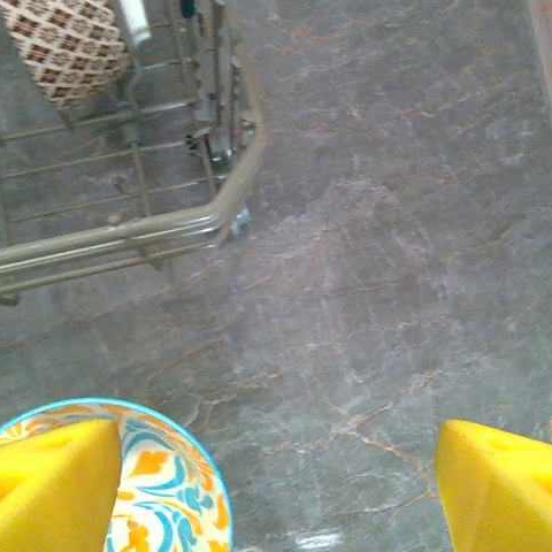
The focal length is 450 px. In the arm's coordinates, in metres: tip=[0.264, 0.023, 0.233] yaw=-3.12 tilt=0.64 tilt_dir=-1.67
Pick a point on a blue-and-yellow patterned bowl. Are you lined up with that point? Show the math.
Blue-and-yellow patterned bowl: pixel (173, 505)
Going straight down, the gripper lands at: (252, 380)
Error right in the image ≈ -0.042 m
Error up in the image ≈ -0.059 m
Image right, in the arm's axes = (cos(yaw), sin(yaw)) = (cos(-3.12), sin(-3.12)) = (-1.000, -0.022)
Image up, in the arm's axes = (-sin(yaw), cos(yaw)) = (0.022, -1.000)
Move = error right * image right + error up * image up = -0.042 * (-1.000, -0.022) + (-0.059) * (0.022, -1.000) = (0.041, 0.060) m
New position = tip + move = (0.264, 0.023) + (0.041, 0.060) = (0.305, 0.083) m
Length of the move = sqrt(0.041^2 + 0.060^2) = 0.073 m
Lined up (within 0.02 m)? 0.073 >= 0.02, so no
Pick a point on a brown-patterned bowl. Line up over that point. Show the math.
Brown-patterned bowl: pixel (70, 45)
Going straight down, the gripper lands at: (252, 380)
Error right in the image ≈ -0.094 m
Error up in the image ≈ 0.170 m
Image right, in the arm's axes = (cos(yaw), sin(yaw)) = (cos(-3.12), sin(-3.12)) = (-1.000, -0.022)
Image up, in the arm's axes = (-sin(yaw), cos(yaw)) = (0.022, -1.000)
Move = error right * image right + error up * image up = -0.094 * (-1.000, -0.022) + 0.170 * (0.022, -1.000) = (0.098, -0.168) m
New position = tip + move = (0.264, 0.023) + (0.098, -0.168) = (0.362, -0.145) m
Length of the move = sqrt(0.098^2 + (-0.168)^2) = 0.194 m
Already lined up (within 0.02 m)? 0.194 >= 0.02, so no
